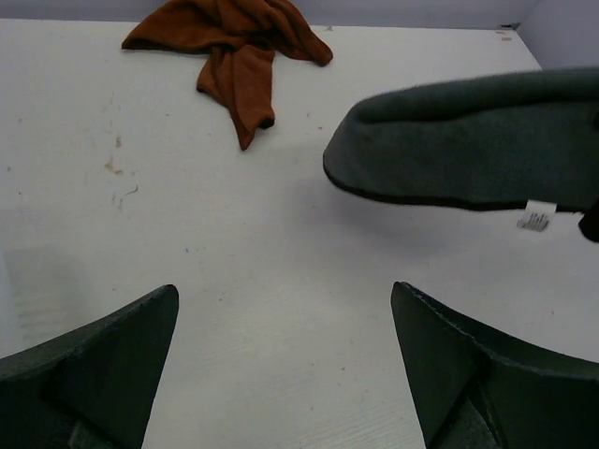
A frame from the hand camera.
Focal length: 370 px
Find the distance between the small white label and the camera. 269 mm
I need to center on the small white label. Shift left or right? right
